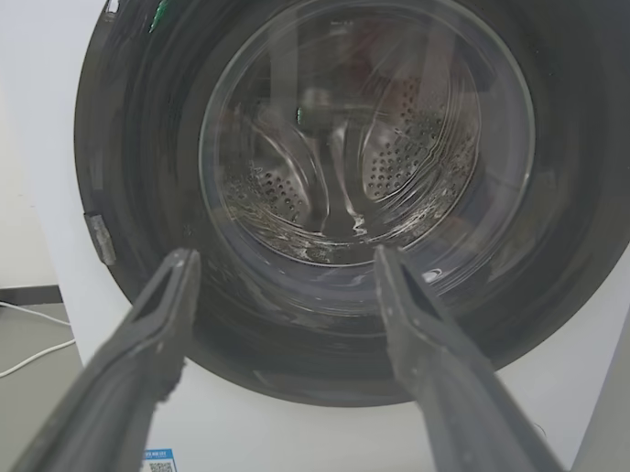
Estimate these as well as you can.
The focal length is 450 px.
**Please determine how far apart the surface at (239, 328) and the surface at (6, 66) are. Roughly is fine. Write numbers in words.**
Twelve inches

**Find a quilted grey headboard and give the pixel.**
No quilted grey headboard in this image

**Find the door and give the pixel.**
(592, 145)

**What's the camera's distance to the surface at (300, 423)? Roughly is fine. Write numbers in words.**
Twenty-one inches

